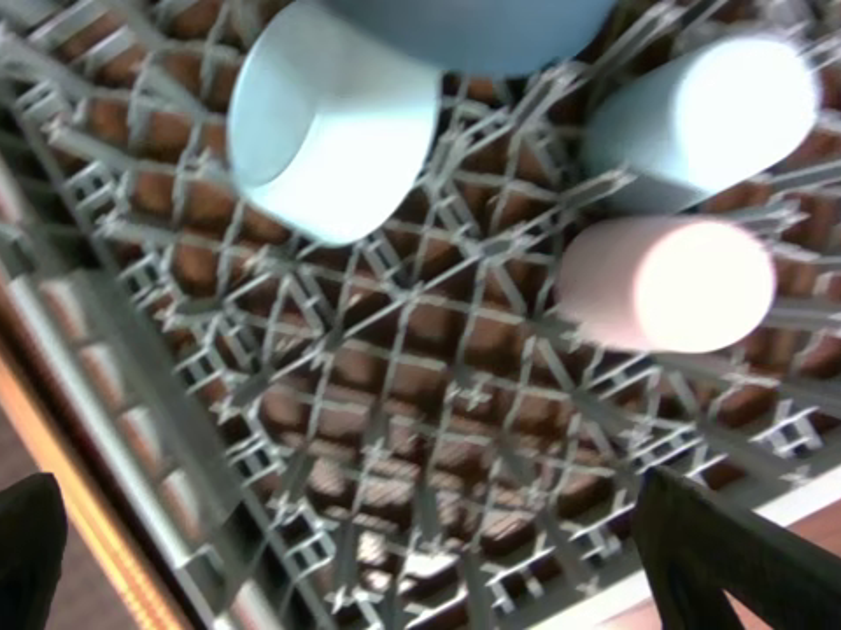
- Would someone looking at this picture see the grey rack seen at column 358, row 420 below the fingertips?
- No.
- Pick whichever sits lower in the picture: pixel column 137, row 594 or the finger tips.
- Pixel column 137, row 594.
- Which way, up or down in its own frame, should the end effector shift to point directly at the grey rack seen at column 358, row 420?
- Down.
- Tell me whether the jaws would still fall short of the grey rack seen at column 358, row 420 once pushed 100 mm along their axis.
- Yes.
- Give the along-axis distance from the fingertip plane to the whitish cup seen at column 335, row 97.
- 7.1 in.
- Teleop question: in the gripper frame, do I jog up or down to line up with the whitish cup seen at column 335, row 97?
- Up.
